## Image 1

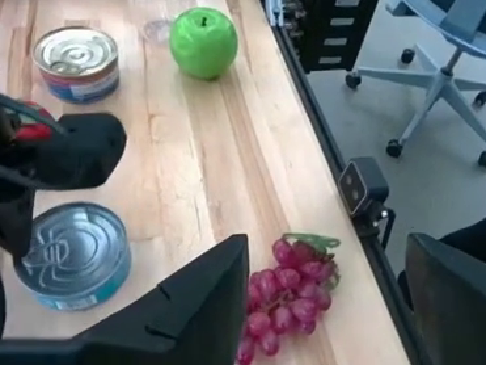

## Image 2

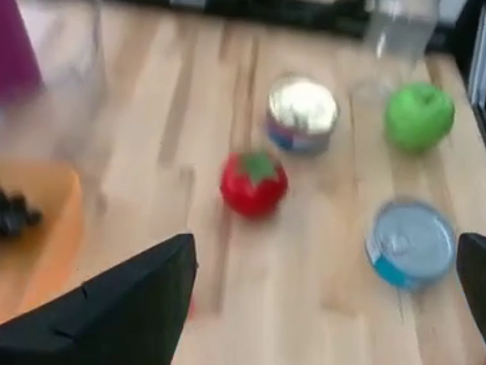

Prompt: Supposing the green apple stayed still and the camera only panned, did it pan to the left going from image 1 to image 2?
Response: yes

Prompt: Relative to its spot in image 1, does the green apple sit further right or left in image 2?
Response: right

